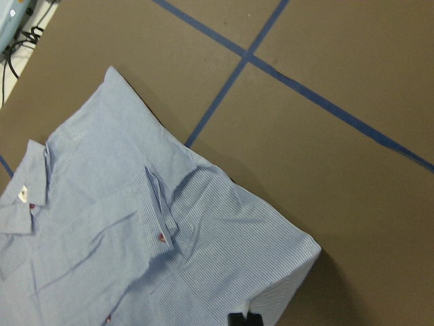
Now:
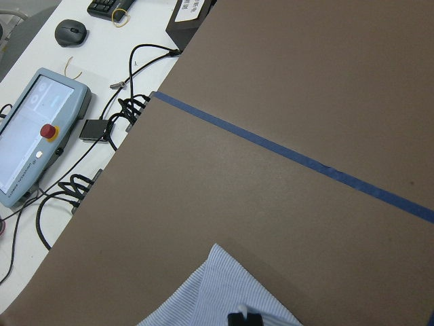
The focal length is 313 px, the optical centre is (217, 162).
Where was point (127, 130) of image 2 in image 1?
out of view
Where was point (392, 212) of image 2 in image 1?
[212, 44]
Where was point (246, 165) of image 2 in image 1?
[139, 14]
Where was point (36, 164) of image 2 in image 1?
[12, 23]
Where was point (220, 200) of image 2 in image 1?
[121, 40]
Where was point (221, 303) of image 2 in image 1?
[111, 102]
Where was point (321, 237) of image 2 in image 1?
[172, 61]
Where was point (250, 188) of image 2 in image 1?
[139, 31]
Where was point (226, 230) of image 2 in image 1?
[122, 60]
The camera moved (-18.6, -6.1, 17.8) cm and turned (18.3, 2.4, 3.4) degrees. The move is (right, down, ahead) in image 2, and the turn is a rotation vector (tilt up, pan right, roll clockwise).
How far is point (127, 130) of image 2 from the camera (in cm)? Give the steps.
Same point in image 1: out of view, so can't triangulate
Estimated depth ~ 58.7 cm
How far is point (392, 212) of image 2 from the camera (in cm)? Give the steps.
Same point in image 1: (212, 44)
Lens distortion: small
With the camera's turn undone = (212, 44) rotated by (-18.3, -2.4, -3.4) degrees = (196, 150)
Disparity in x = 196 - 392 = -196 px
Pixels from centre = 196 - 217 = -21 px
Depth = (focal length * move right - pixels from centre * move ahead) / disparity = (313 * (-18.6) - (-21) * 17.8) / (-196) = (-5821.8 - (-373.8)) / (-196) = -5448 / (-196) = 27.8 cm
